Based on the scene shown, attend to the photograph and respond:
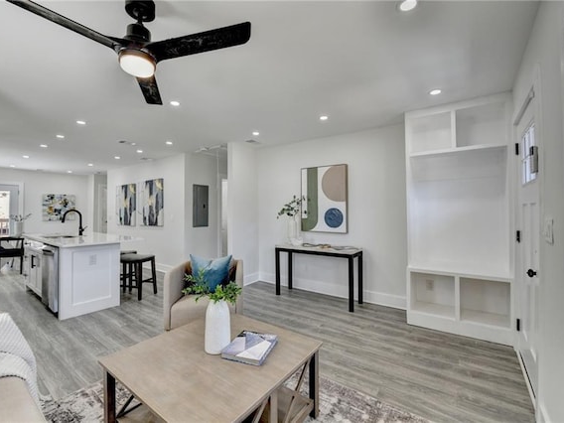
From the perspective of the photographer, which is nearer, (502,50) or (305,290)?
(502,50)

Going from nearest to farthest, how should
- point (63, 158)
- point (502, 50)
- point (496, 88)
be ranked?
point (502, 50), point (496, 88), point (63, 158)

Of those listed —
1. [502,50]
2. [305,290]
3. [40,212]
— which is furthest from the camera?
[40,212]

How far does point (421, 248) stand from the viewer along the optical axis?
10.6 ft

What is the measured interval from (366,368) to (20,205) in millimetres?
9746

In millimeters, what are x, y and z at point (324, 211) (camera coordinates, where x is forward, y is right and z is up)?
(4229, 672, -7)

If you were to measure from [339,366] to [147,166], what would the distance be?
5.99 metres

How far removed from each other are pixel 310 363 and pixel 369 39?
2210 mm

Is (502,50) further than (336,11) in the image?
Yes

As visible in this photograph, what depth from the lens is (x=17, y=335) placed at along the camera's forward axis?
1.60 metres

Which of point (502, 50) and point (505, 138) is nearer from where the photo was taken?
point (502, 50)

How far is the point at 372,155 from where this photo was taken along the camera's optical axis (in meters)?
3.82

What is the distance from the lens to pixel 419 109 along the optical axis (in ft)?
10.1

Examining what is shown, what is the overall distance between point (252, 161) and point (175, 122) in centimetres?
162

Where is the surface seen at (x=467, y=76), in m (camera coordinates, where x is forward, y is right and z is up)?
(2.33, 1.64, 1.19)

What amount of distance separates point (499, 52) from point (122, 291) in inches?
217

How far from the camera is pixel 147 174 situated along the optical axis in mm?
6397

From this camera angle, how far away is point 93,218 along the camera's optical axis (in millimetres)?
8751

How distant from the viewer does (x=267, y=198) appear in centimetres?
494

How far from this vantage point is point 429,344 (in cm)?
262

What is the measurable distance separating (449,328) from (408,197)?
4.92ft

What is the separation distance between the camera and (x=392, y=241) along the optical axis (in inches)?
144

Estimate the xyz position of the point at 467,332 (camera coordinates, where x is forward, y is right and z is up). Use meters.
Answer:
(2.76, 1.94, -1.26)
